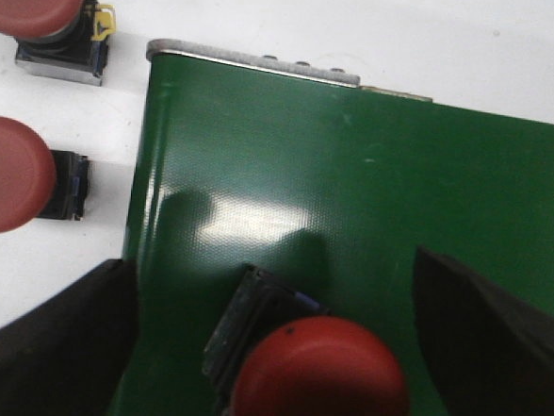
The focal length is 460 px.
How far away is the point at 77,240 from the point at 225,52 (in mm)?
119

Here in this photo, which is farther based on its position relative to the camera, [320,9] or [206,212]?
[320,9]

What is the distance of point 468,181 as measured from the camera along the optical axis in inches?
7.39

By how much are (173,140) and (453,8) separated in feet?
0.64

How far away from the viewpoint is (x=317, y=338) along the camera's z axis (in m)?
0.10

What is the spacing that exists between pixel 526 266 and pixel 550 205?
0.092ft

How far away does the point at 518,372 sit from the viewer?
77mm

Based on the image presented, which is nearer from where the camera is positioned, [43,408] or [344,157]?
[43,408]

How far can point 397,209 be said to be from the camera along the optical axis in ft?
0.60

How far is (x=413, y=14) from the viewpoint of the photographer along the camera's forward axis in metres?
0.26

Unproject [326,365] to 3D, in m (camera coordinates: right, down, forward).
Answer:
(0.010, 0.032, 0.098)

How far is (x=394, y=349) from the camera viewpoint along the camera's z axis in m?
0.18

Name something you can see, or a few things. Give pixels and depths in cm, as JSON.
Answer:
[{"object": "belt", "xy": [373, 267], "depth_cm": 17.9}]

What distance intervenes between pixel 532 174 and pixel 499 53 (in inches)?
4.49

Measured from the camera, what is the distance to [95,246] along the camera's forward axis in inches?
8.85

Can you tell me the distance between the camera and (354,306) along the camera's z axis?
0.18 m

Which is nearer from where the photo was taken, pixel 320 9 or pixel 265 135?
pixel 265 135

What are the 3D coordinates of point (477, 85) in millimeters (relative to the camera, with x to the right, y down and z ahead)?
(117, -72, 269)
